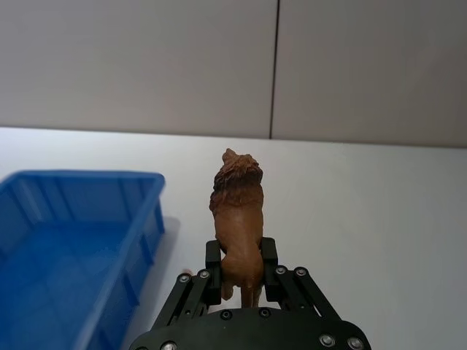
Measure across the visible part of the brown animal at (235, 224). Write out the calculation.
Physical size: about 7.6 cm
Opposite edges: (235, 286), (237, 154)
Size in pixels = sqrt((237 - 235)^2 + (286 - 154)^2) = 132 px
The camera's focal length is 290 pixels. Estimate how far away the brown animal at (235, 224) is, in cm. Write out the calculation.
Depth = focal length * physical size / size in pixels = 290 * 7.6 / 132 = 16.7 cm
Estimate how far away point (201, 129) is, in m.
0.56
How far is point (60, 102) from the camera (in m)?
0.57
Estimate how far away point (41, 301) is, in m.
0.27
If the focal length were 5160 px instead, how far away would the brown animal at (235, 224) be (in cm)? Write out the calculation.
Depth = focal length * physical size / size in pixels = 5160 * 7.6 / 132 = 297.1 cm
